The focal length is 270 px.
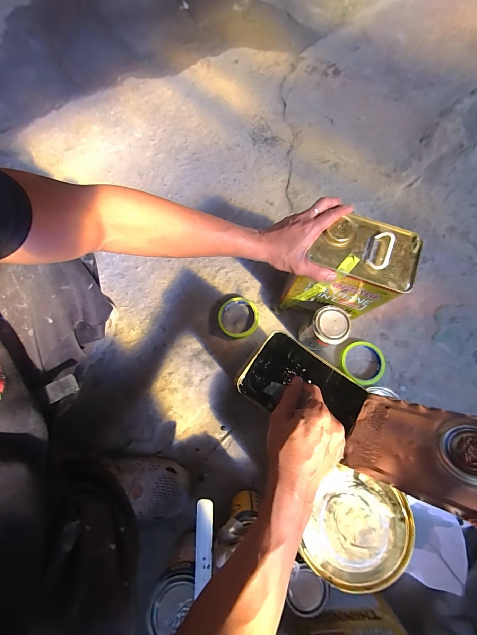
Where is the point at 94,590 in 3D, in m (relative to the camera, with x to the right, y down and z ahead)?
(-0.117, 0.222, 0.222)

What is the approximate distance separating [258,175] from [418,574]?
3.089 ft

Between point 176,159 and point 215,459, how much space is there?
862 mm

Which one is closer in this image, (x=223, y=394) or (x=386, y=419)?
(x=386, y=419)

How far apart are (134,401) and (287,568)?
1.478ft

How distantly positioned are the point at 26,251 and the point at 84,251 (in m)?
0.054

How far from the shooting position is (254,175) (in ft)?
2.684

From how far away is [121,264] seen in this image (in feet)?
2.395

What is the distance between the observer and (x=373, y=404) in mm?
359

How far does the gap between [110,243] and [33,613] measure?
12.41 inches

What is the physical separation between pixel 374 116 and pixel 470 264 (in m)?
0.572

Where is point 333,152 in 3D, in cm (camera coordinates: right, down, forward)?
(29.0, -50.4, 83.5)

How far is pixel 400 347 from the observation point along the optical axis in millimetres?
647

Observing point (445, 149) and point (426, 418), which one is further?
point (445, 149)

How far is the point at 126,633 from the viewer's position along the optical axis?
8.48 inches

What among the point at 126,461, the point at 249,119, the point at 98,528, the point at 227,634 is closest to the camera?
the point at 227,634

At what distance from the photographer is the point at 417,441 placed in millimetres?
310

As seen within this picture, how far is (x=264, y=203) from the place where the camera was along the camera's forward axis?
2.589ft

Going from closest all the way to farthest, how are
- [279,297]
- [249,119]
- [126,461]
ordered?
[126,461] → [279,297] → [249,119]

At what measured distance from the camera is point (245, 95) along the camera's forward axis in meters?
1.013

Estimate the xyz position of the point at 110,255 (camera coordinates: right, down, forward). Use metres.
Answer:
(-0.348, -0.168, 0.742)

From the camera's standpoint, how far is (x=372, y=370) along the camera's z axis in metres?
0.640

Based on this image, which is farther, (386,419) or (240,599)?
(386,419)
